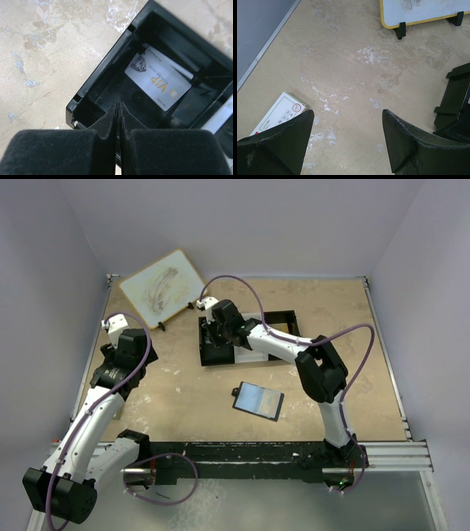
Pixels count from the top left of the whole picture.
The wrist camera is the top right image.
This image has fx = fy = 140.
Query: Would you need to slide right to line up with the white-and-red little box at [277, 114]?
Result: Nope.
Query: Forward gap along the approach axis between gripper tips and the white-and-red little box at [277, 114]? A rough figure will do. Spell it out.
Result: Seven centimetres.
